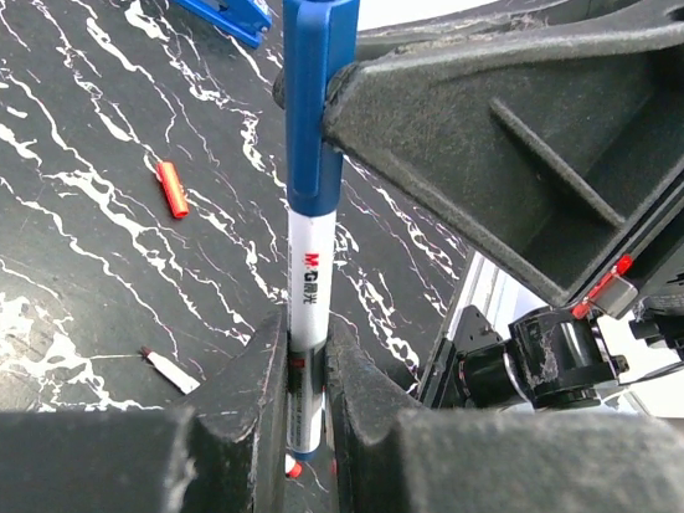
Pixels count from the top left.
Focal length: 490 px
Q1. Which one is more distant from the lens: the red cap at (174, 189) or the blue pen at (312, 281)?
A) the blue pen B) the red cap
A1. B)

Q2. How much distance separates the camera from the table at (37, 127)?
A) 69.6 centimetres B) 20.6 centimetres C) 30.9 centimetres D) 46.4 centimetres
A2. C)

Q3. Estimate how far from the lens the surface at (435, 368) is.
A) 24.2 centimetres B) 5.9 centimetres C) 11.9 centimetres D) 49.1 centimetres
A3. D)

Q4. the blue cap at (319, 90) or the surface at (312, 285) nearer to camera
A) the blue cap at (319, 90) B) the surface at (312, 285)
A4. A)

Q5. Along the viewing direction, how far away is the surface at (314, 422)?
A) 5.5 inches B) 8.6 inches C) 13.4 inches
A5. A)

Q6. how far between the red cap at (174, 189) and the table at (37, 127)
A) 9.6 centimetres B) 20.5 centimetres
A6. A)

